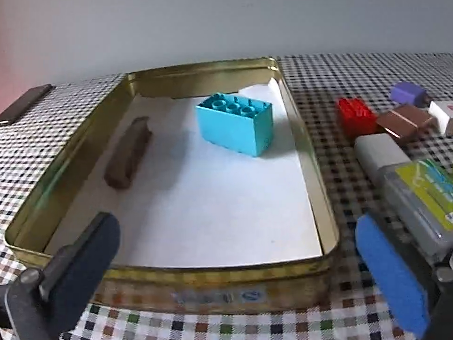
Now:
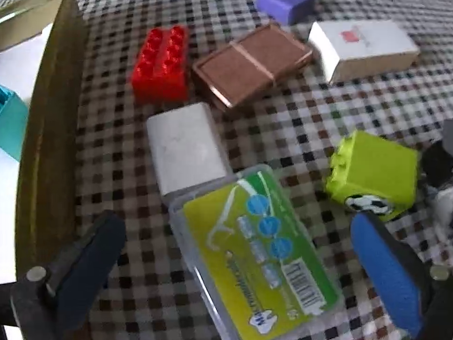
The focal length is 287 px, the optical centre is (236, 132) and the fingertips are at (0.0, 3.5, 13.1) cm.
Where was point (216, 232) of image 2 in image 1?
[416, 179]
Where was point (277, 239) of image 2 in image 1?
[445, 183]
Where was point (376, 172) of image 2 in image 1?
out of view
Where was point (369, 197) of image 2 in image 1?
out of view
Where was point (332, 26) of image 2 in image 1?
[441, 103]
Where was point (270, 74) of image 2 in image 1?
[415, 125]
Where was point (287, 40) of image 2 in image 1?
[418, 111]
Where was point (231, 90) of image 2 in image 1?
[397, 130]
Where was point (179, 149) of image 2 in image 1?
[381, 150]
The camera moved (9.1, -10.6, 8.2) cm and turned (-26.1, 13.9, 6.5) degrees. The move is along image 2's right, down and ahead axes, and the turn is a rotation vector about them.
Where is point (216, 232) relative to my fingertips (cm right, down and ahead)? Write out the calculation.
Match in image 1: (416, 179)
Lens distortion: significant, but it mostly cancels in the depth
Without the rotation = (416, 179) rotated by (26.1, -13.9, -6.5) degrees = (332, 31)
Disparity in y = 31 - 232 = -201 px
Pixels from centre = 31 - 132 = -101 px
Depth = (focal length × move down - pixels from centre × move ahead) / disparity = (287 × (-10.6) - (-101) × 8.2) / (-201) = (-3042.2 - (-828.2)) / (-201) = -2214 / (-201) = 11.0 cm
Right of the camera ≈ -0.8 cm
Down from the camera ≈ 4.0 cm
From the fingertips = (right, down, depth) - fingertips = (-0.8, 4.0, 11.0) - (0.0, 3.5, 13.1) = (-0.8, 0.5, -2.1) cm
Between the fingers? yes
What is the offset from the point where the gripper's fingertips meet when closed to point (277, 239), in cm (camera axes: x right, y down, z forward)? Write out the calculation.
Match in image 1: (445, 183)
Lens distortion: significant, but it mostly cancels in the depth
Without the rotation = (445, 183) rotated by (26.1, -13.9, -6.5) degrees = (355, 33)
Disparity in y = 33 - 239 = -206 px
Pixels from centre = 33 - 132 = -99 px
Depth = (focal length × move down - pixels from centre × move ahead) / disparity = (287 × (-10.6) - (-99) × 8.2) / (-206) = (-3042.2 - (-811.8)) / (-206) = -2230.4 / (-206) = 10.8 cm
Right of the camera ≈ 1.6 cm
Down from the camera ≈ 4.3 cm
From the fingertips = (right, down, depth) - fingertips = (1.6, 4.3, 10.8) - (0.0, 3.5, 13.1) = (1.6, 0.8, -2.3) cm
Between the fingers? yes
